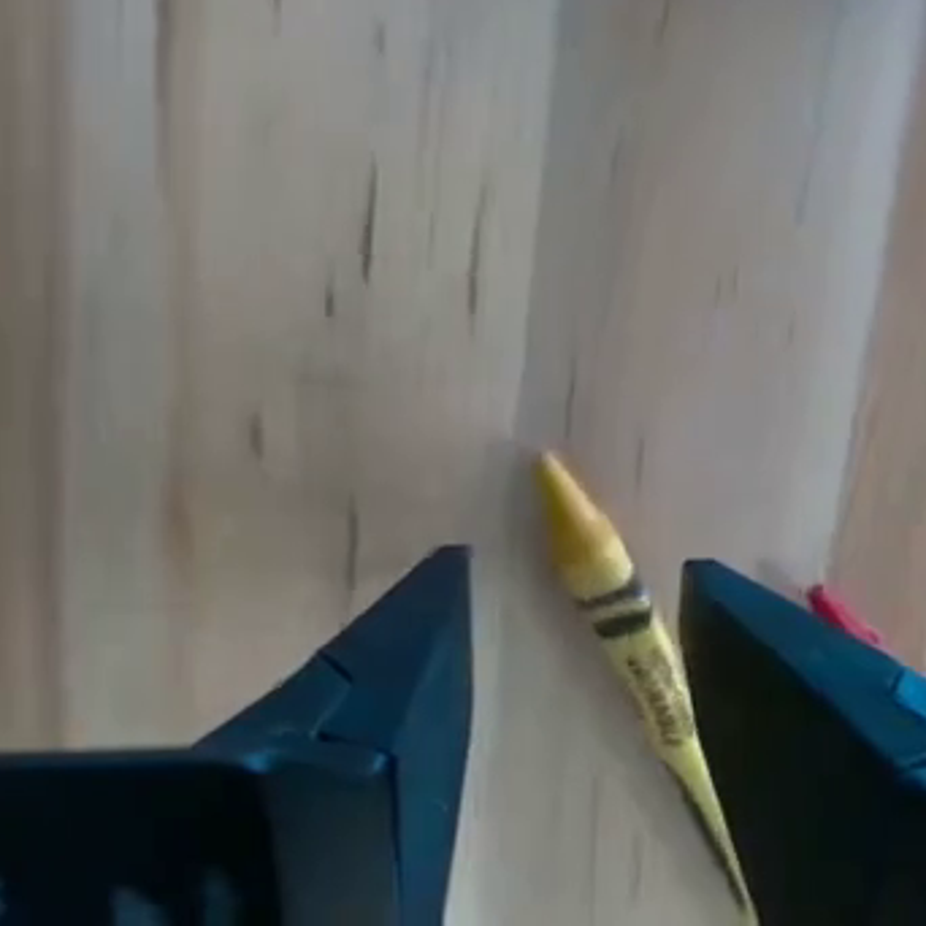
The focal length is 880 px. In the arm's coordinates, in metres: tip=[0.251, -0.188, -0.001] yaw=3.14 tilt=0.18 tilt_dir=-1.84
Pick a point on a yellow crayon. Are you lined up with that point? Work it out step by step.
Yellow crayon: pixel (597, 572)
Where the gripper would land: (593, 569)
Gap right in the image ≈ 0.001 m
Gap up in the image ≈ -0.001 m
Image right, in the arm's axes = (cos(yaw), sin(yaw)) = (cos(3.14), sin(3.14)) = (-1.000, 0.002)
Image up, in the arm's axes = (-sin(yaw), cos(yaw)) = (-0.002, -1.000)
Move = gap right × image right + gap up × image up = 0.001 × (-1.000, 0.002) + (-0.001) × (-0.002, -1.000) = (-0.001, 0.001) m
Target = tip + move = (0.251, -0.188) + (-0.001, 0.001) = (0.250, -0.187) m
Distance to move = √((-0.001)² + 0.001²) = 0.001 m
Lined up (within 0.02 m)? 0.001 < 0.02, so yes
